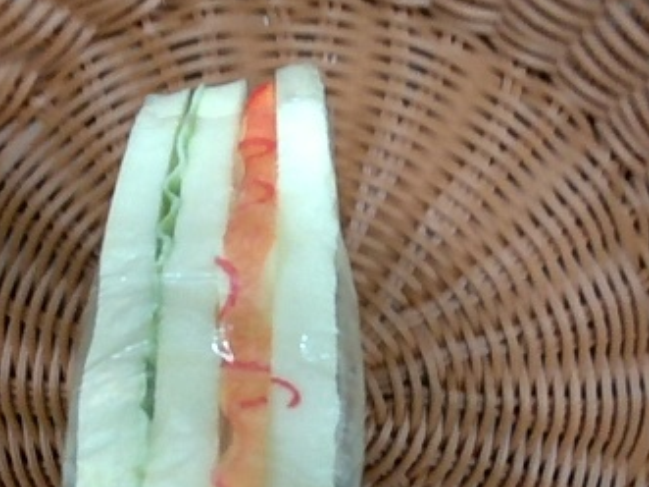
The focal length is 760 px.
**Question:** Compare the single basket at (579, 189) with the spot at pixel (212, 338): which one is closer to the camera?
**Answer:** The spot at pixel (212, 338).

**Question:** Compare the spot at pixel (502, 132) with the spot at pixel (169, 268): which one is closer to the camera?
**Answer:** The spot at pixel (169, 268).

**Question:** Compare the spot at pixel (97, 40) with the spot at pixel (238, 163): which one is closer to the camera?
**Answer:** The spot at pixel (238, 163).

